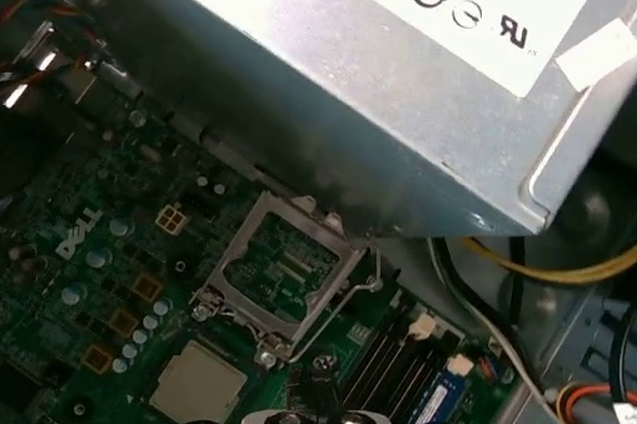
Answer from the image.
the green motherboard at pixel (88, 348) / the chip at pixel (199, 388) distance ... 51 mm
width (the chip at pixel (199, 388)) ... 34 mm
